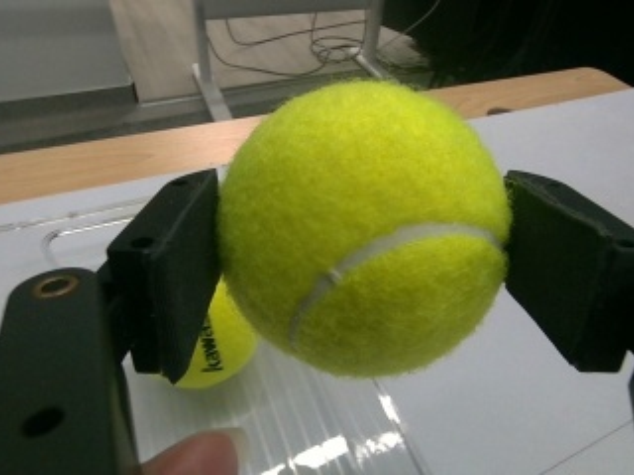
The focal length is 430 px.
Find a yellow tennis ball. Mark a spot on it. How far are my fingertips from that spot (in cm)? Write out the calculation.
Where the fingertips would meet: at (351, 218), depth ≈ 10.8 cm
Yellow tennis ball: at (363, 228), depth ≈ 6.6 cm
Forward = object depth - fingertip depth = 6.6 - 10.8 = -4.2 cm
Right of the fingertips ≈ 0.0 cm
Down from the fingertips ≈ 0.3 cm
Straight-line distance = sqrt(forward^2 + right^2 + down^2) = sqrt((-4.2)^2 + 0.0^2 + 0.3^2) = 4.2 cm
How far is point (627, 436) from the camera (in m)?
0.235
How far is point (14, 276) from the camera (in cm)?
27.0
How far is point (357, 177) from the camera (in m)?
0.067
